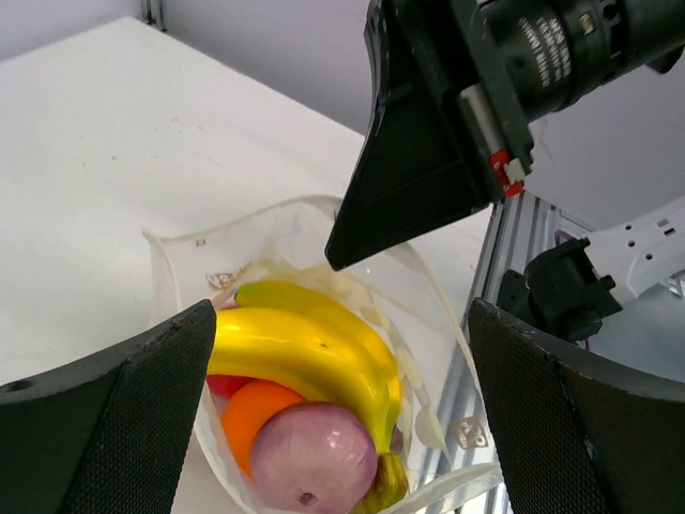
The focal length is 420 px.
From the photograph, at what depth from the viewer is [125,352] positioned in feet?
0.320

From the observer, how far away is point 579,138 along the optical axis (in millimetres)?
645

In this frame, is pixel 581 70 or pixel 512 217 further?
pixel 512 217

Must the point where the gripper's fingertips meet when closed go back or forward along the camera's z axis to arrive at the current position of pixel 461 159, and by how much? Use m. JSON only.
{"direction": "forward", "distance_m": 0.033}

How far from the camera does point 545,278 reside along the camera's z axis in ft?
1.379

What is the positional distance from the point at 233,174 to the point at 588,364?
1.742 feet

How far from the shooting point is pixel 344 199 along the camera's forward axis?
21.2 centimetres

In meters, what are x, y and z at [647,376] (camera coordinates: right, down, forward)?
(0.061, 0.025, 0.082)

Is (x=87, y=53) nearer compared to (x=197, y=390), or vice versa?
(x=197, y=390)

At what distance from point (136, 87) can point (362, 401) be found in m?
0.585

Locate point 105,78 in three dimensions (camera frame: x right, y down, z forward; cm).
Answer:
(-35.1, -25.8, 61.3)

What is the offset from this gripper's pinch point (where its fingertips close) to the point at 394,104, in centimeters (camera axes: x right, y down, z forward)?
(2.4, -8.2, 3.1)

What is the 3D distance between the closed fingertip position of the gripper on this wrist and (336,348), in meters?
0.133

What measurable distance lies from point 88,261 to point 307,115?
42.1cm

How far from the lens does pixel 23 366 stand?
34.4cm

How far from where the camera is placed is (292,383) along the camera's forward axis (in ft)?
0.926

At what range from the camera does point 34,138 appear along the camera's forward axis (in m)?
0.503

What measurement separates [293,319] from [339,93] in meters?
0.576

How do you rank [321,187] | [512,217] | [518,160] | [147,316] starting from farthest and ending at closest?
[512,217], [321,187], [147,316], [518,160]

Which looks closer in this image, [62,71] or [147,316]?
[147,316]

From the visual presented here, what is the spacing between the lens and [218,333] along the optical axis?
258 mm

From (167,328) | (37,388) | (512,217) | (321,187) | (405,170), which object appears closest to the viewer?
(37,388)

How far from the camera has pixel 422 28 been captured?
0.166 m

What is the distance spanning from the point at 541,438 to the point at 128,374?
0.311 feet

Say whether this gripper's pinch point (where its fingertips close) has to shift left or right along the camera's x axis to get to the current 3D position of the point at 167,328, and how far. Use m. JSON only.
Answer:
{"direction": "left", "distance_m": 0.047}

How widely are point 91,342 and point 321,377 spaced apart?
233mm

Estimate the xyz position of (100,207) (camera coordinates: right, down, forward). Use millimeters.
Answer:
(-273, -53, 466)
